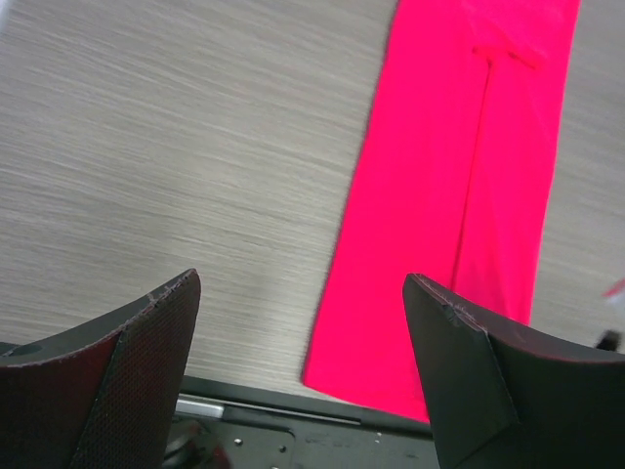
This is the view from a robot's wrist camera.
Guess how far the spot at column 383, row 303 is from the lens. Relative to the camera, the spot at column 383, row 303 sits at a depth of 38.6 centimeters.
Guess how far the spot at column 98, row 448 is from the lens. Relative to the camera, the spot at column 98, row 448 sits at a depth of 7.8 centimeters.
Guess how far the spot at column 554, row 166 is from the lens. Relative to the camera, the spot at column 554, row 166 sits at a depth of 46.1 centimeters.
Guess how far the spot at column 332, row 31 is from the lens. Relative to the camera, the spot at column 332, row 31 sits at a depth of 41.8 centimeters.
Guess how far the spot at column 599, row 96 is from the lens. Relative to the camera, the spot at column 599, row 96 sits at a depth of 49.8 centimeters.
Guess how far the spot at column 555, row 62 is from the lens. Relative to the camera, the spot at column 555, row 62 sits at a depth of 48.6 centimeters.
